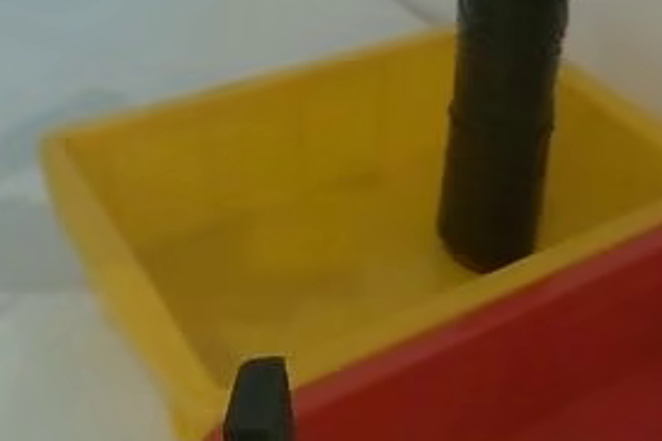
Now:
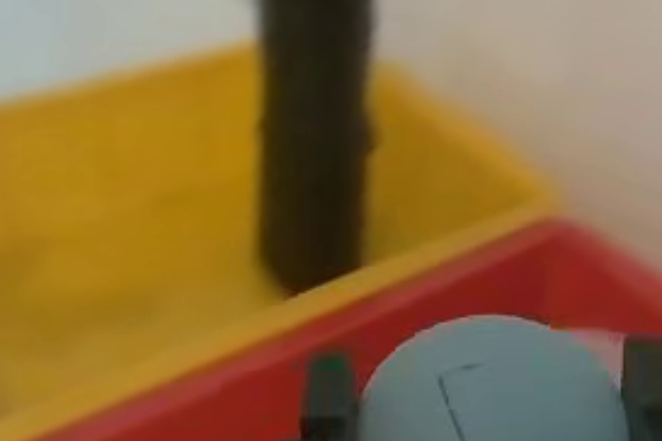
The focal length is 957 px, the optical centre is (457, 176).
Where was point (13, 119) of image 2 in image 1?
[225, 106]
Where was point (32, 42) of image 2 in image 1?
[199, 35]
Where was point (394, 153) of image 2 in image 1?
[562, 139]
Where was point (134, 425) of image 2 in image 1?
[393, 376]
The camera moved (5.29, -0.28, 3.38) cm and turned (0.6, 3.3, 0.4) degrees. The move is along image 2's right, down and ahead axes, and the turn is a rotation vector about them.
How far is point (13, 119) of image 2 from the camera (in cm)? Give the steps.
Same point in image 1: (225, 106)
Lens distortion: small
Corrected for the turn = (225, 106) rotated by (-0.6, -3.3, -0.4) degrees = (165, 117)
Disparity in x = 165 − 13 = 152 px
Pixels from centre = 165 − 457 = -292 px
Depth = (focal length × move right − pixels from centre × move ahead) ÷ disparity = (957 × 5.29 − (-292) × 3.38) ÷ 152 = (5062.53 − (-986.96)) ÷ 152 = 6049.49 ÷ 152 = 39.8 cm
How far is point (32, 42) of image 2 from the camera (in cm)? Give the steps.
Same point in image 1: (199, 35)
Lens distortion: small
Corrected for the turn = (199, 35) rotated by (-0.6, -3.3, -0.4) degrees = (138, 45)
Disparity in x = 138 − 32 = 106 px
Pixels from centre = 138 − 457 = -319 px
Depth = (focal length × move right − pixels from centre × move ahead) ÷ disparity = (957 × 5.29 − (-319) × 3.38) ÷ 106 = (5062.53 − (-1078.22)) ÷ 106 = 6140.75 ÷ 106 = 57.9 cm
